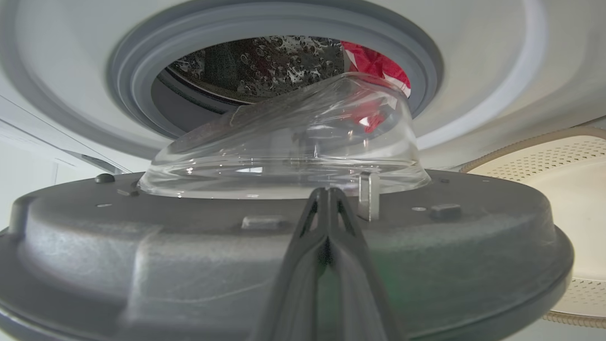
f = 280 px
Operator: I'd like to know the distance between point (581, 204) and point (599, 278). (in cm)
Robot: Looks like 10.8 cm.
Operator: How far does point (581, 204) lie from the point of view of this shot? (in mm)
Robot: I'd estimate 362 mm.
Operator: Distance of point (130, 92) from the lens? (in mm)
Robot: Somewhere near 222 mm.
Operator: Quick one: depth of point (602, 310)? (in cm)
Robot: I'd say 33.7 cm.
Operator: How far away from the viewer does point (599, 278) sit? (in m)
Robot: Roughly 0.353 m.
